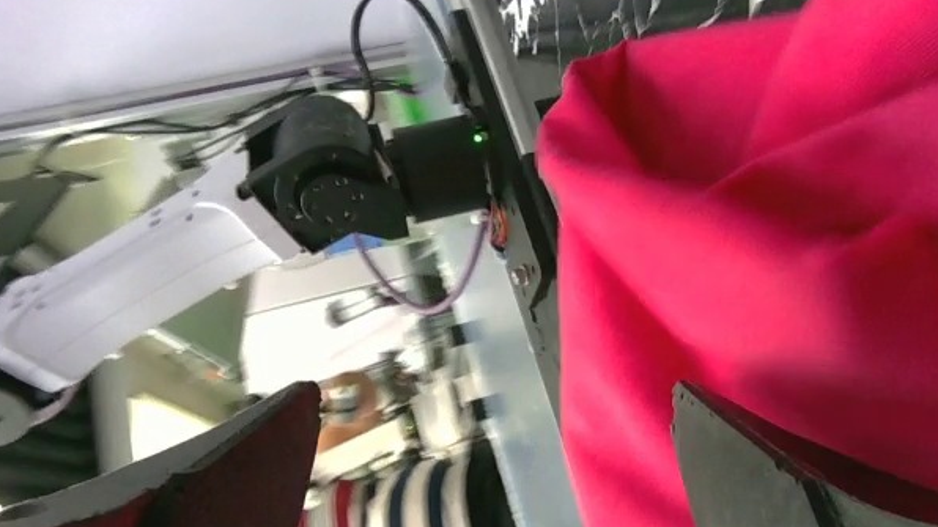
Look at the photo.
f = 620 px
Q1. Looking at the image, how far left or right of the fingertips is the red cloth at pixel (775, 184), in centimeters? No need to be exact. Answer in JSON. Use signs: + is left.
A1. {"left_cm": -6}

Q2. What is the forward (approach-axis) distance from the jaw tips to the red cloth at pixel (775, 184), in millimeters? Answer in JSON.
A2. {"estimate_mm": 14}

